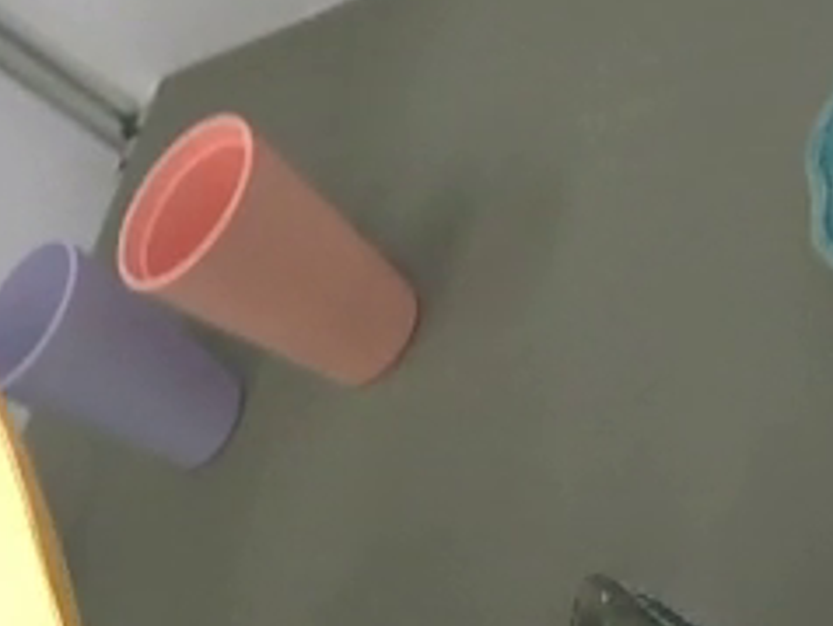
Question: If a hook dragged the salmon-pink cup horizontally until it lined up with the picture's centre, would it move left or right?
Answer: Right

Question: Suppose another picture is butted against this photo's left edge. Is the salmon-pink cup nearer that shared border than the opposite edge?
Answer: Yes

